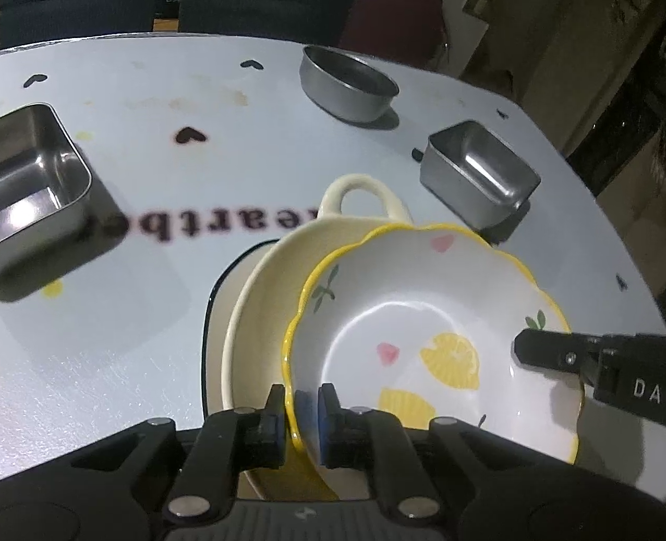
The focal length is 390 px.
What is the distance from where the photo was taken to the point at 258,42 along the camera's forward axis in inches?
18.71

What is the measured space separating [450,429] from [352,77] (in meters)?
0.42

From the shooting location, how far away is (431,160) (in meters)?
0.34

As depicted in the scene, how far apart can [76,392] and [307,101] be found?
36.2cm

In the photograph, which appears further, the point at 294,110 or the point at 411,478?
the point at 294,110

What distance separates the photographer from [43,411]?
0.15 metres

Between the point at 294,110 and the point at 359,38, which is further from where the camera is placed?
the point at 359,38

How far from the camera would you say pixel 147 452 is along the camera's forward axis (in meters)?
0.07

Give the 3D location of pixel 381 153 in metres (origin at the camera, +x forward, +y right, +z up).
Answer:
(0.385, 0.050, 0.120)

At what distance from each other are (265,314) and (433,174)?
24.1 centimetres

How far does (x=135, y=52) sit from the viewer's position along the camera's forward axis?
0.39 metres

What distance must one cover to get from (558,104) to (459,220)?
276.3 cm

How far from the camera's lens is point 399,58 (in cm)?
190.2

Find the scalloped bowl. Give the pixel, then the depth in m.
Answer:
(431, 340), 0.200 m

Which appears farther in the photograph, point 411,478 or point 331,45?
point 331,45

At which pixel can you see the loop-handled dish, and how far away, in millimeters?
[264, 298], 165 millimeters

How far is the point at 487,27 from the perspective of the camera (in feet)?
6.55

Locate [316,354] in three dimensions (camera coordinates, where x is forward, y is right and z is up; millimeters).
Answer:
(174, -7, -38)

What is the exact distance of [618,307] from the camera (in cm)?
39.2
